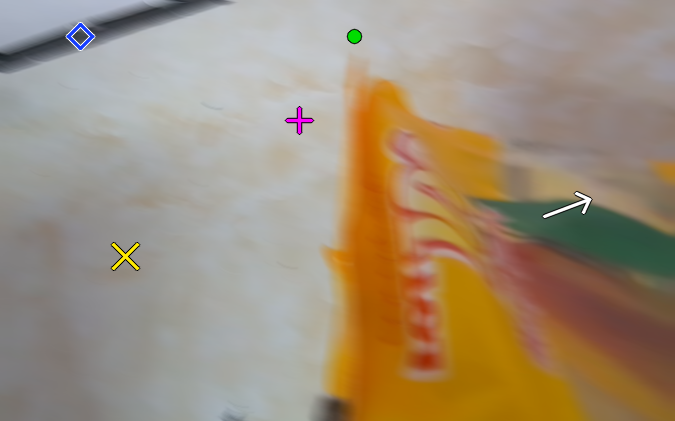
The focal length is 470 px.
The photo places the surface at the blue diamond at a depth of 502mm.
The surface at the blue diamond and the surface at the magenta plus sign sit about 341mm from each other.
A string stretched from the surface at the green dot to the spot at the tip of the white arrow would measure 177mm.
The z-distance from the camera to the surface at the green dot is 308mm.
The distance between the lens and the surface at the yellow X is 358mm.
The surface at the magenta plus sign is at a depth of 312mm.
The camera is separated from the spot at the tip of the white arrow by 212mm.
